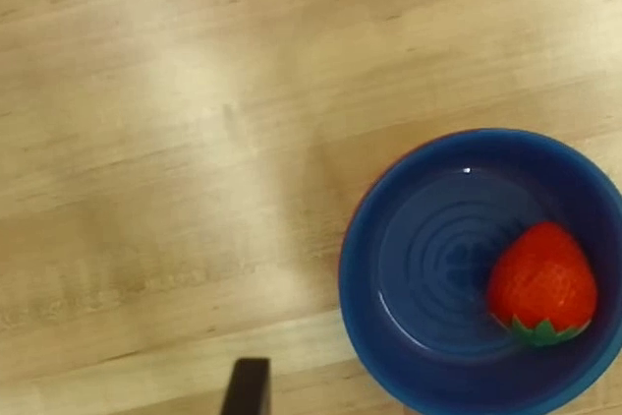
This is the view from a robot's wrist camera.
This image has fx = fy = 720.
Quick one: the red toy strawberry located at x=544, y=278 narrower than 3 centimeters?
No
From the viewpoint of the camera, is the red toy strawberry located at x=544, y=278 to the right or left of the blue bowl located at x=437, y=255?
Right
